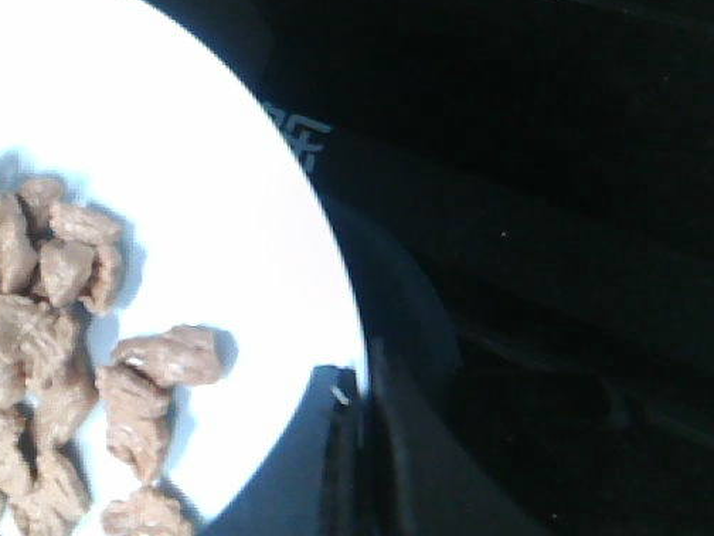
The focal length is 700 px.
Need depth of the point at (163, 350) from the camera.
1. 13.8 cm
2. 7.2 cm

1. 13.8 cm

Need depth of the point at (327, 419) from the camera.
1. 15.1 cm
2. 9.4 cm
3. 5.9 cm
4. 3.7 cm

2. 9.4 cm

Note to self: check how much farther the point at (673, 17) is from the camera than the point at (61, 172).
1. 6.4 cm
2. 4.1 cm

2. 4.1 cm

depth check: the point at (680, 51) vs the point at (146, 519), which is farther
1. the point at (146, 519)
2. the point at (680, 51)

2. the point at (680, 51)

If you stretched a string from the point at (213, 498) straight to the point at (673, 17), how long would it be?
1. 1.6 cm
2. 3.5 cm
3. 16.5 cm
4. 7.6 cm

3. 16.5 cm

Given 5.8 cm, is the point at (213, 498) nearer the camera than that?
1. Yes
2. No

2. No

